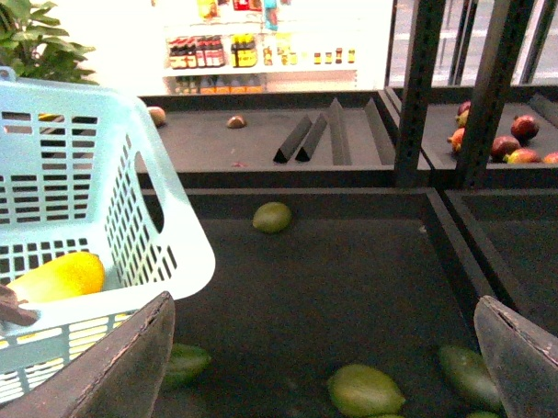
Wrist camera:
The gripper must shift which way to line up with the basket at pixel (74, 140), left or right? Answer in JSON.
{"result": "left"}
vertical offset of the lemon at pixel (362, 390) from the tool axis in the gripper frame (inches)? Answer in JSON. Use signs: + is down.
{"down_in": 12.9}
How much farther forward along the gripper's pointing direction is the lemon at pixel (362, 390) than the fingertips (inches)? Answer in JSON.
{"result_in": 8.2}
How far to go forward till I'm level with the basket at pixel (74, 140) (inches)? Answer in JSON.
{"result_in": 12.5}
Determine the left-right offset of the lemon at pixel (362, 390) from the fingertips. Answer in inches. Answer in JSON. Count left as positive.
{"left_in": -2.9}
